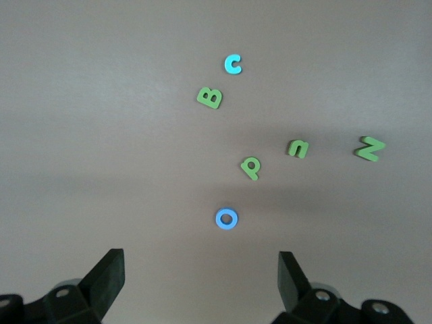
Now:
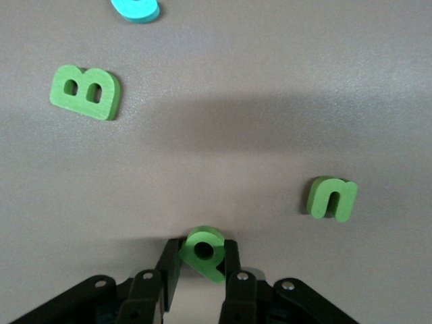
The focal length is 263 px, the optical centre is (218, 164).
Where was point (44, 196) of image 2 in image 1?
[186, 136]
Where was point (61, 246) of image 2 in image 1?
[188, 157]
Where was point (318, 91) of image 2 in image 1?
[296, 106]
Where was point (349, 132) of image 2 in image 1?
[307, 123]
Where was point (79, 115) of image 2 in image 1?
[205, 106]
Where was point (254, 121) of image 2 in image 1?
[270, 115]
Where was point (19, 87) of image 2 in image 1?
[185, 93]
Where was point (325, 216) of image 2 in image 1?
[295, 156]
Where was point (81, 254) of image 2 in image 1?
[195, 161]
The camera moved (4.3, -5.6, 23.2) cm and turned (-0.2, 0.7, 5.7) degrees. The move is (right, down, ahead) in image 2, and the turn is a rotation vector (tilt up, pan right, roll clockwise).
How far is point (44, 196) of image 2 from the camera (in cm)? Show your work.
Same point in image 1: (186, 136)
Lens distortion: small
Corrected for the turn = (186, 136) rotated by (0.2, -0.7, -5.7) degrees = (180, 139)
Parallax in x = 180 − 44 = 136 px
Pixels from centre = 180 − 218 = -38 px
Depth = (focal length × move right − pixels from centre × move ahead) / parallax = (263 × 4.3 − (-38) × 23.2) / 136 = (1130.9 − (-881.6)) / 136 = 2012.5 / 136 = 14.8 cm
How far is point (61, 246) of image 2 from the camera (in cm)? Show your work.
Same point in image 1: (188, 157)
Lens distortion: small
Corrected for the turn = (188, 157) rotated by (0.2, -0.7, -5.7) degrees = (184, 159)
Parallax in x = 184 − 61 = 123 px
Pixels from centre = 184 − 218 = -34 px
Depth = (focal length × move right − pixels from centre × move ahead) / parallax = (263 × 4.3 − (-34) × 23.2) / 123 = (1130.9 − (-788.8)) / 123 = 1919.7 / 123 = 15.6 cm
